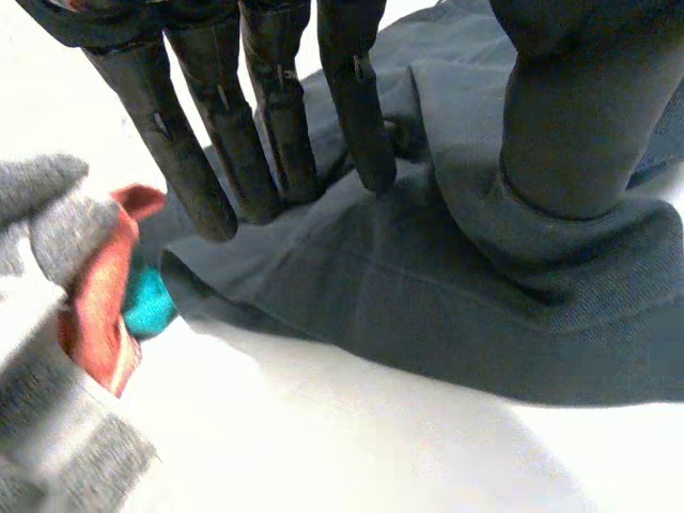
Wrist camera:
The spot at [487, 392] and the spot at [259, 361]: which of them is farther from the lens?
spot at [259, 361]
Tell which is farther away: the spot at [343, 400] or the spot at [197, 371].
spot at [197, 371]
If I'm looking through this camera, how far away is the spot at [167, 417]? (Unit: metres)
0.240
